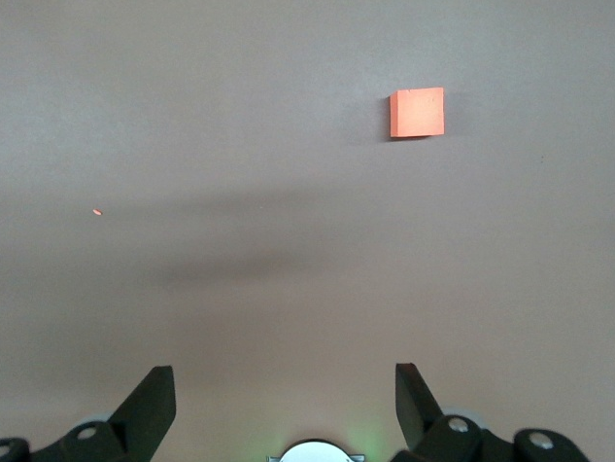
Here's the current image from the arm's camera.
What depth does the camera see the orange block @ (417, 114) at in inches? 19.7 inches.
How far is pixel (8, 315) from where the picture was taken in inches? 26.1 inches.
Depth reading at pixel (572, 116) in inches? 21.2 inches.
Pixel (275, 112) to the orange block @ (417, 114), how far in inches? 8.1 inches.
